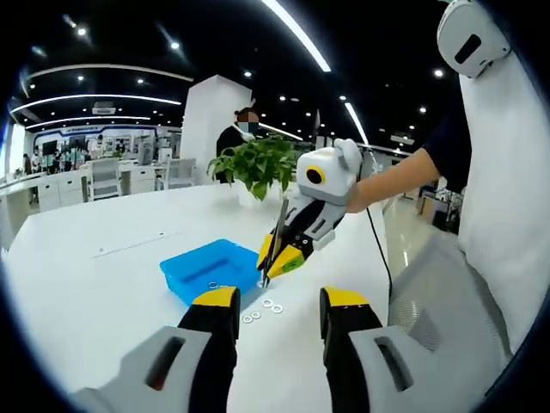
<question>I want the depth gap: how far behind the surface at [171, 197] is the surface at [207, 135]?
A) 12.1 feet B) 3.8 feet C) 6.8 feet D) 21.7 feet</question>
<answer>C) 6.8 feet</answer>
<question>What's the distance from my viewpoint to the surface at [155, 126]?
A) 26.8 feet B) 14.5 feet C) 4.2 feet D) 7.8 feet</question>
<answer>B) 14.5 feet</answer>
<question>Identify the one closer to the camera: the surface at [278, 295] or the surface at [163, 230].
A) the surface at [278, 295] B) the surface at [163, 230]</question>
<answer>A) the surface at [278, 295]</answer>
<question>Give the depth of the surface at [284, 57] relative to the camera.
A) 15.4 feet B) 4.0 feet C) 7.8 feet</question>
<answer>C) 7.8 feet</answer>
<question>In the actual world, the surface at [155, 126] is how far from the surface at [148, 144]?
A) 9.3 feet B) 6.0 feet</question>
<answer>A) 9.3 feet</answer>
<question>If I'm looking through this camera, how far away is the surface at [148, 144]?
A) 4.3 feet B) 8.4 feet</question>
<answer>B) 8.4 feet</answer>
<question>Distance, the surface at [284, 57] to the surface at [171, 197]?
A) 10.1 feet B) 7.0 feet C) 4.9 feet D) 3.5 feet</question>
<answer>A) 10.1 feet</answer>
